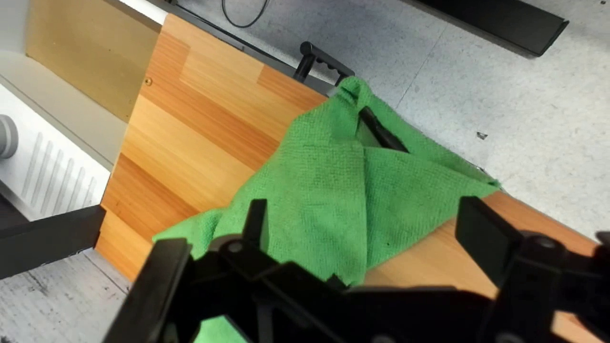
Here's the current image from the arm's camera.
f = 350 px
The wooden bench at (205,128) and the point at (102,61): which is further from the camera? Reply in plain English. Between the wooden bench at (205,128) and the point at (102,61), the one lying at greater depth is the point at (102,61).
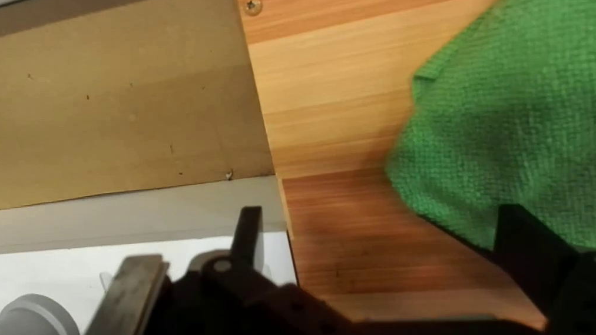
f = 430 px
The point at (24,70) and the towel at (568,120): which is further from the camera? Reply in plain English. Between the point at (24,70) and the towel at (568,120), the one lying at greater depth is the point at (24,70).
